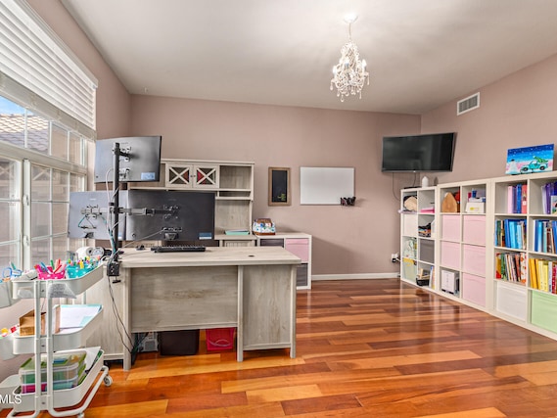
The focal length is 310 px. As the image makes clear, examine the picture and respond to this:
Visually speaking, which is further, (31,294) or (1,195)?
(1,195)

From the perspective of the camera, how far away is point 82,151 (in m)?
2.96

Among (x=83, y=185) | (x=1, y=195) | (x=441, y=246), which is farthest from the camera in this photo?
(x=441, y=246)

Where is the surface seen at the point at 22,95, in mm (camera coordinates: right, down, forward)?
(-1578, -699, 1872)

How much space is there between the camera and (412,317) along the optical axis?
3435 millimetres

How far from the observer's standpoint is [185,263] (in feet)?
7.27

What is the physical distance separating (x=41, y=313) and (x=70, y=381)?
1.33ft

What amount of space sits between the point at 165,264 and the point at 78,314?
0.58 metres

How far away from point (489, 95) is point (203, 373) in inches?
180

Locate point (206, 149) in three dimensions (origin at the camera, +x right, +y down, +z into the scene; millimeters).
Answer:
(-1097, -901, 4702)

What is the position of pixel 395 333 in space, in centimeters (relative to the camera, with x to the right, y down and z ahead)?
(110, 117, 300)

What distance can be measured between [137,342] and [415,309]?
2.97 meters

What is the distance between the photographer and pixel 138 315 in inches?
90.2

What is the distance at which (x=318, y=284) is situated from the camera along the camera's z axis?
15.8ft

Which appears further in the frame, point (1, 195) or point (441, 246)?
point (441, 246)

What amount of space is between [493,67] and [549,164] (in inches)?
50.1

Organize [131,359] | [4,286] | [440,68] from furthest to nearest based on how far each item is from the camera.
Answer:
[440,68]
[131,359]
[4,286]

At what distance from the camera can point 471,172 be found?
14.4 feet

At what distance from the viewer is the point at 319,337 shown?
9.44 ft

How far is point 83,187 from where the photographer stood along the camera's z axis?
116 inches

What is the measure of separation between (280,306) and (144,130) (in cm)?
342

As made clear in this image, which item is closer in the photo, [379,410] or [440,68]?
[379,410]

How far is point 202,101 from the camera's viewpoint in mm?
4668
